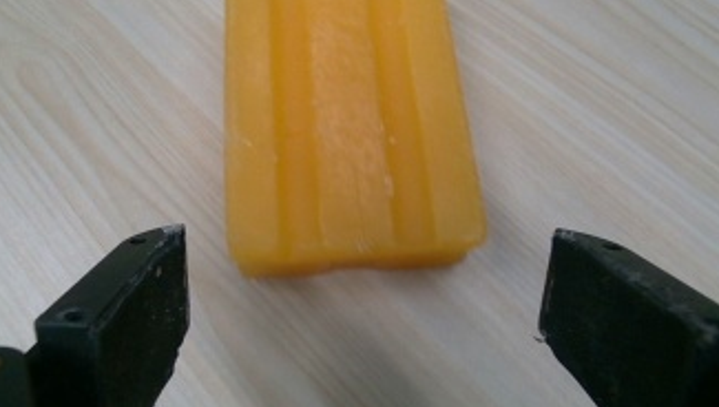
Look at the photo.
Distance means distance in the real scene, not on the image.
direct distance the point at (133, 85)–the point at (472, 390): 6.2 inches.
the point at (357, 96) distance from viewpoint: 5.7 inches.
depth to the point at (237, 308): 5.9 inches.
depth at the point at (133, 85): 6.8 inches.
